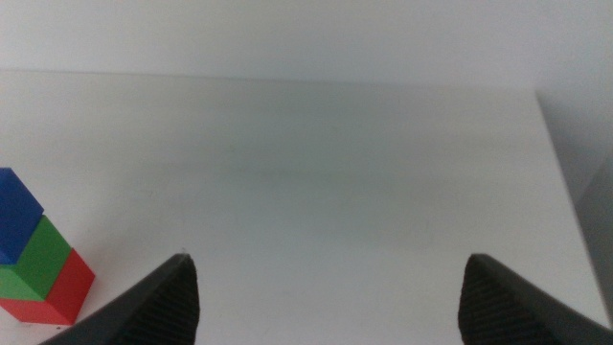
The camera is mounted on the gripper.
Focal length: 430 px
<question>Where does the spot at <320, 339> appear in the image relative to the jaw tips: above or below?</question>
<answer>below</answer>
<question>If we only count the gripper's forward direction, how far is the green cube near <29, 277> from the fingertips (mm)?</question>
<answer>183 millimeters</answer>
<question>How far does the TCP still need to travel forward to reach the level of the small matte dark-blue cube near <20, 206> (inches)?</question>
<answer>7.6 inches</answer>
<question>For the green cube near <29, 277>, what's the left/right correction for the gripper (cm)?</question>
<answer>22.0 centimeters to the left</answer>
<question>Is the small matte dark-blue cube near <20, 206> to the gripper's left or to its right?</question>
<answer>left</answer>
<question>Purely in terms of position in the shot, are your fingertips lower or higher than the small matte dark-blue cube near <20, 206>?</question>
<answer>lower</answer>
